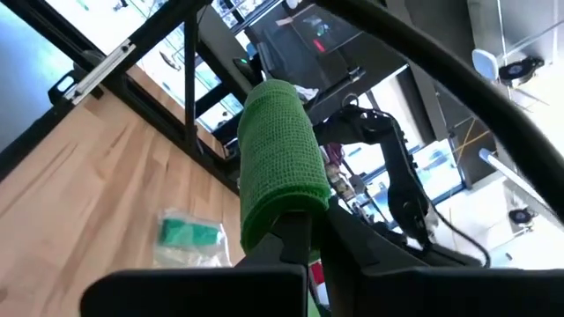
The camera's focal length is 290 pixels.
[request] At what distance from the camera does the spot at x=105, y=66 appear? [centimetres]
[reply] 50.1 cm
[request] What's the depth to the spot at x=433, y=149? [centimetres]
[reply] 441.7 cm
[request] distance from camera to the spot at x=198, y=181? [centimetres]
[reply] 66.3 cm
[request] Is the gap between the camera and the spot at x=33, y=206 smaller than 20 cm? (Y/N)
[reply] N
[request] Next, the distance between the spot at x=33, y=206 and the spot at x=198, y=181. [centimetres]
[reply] 34.8 cm
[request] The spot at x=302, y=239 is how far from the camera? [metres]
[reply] 0.071 m
